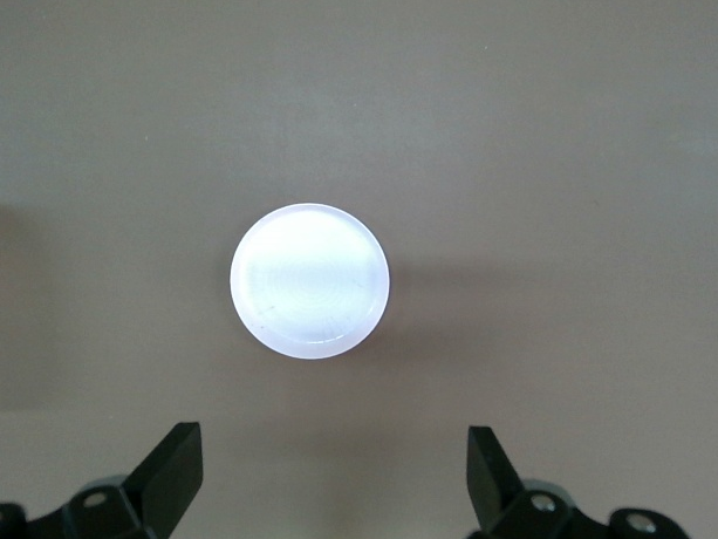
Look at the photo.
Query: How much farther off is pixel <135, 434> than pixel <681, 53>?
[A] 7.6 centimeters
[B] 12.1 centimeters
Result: [A] 7.6 centimeters
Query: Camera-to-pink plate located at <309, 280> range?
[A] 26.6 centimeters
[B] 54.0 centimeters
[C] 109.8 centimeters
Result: [B] 54.0 centimeters
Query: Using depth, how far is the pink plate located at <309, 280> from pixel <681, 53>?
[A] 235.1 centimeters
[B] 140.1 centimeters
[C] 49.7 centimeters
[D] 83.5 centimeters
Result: [C] 49.7 centimeters
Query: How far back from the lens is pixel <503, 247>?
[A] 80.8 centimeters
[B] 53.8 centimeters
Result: [B] 53.8 centimeters
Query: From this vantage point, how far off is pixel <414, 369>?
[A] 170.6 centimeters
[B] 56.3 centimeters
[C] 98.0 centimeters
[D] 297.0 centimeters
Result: [B] 56.3 centimeters
